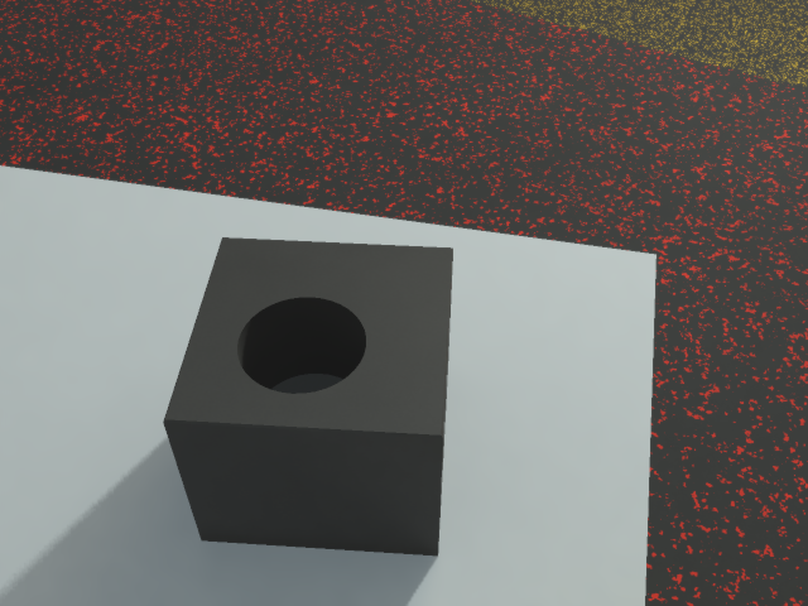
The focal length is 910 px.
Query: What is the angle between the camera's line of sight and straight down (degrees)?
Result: 44°.
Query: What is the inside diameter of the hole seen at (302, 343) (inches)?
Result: 1.3 in.
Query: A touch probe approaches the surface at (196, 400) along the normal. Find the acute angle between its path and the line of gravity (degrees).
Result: 0°.
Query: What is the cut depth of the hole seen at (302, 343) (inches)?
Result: 1.3 in.
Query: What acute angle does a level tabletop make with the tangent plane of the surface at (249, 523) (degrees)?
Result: 90°.
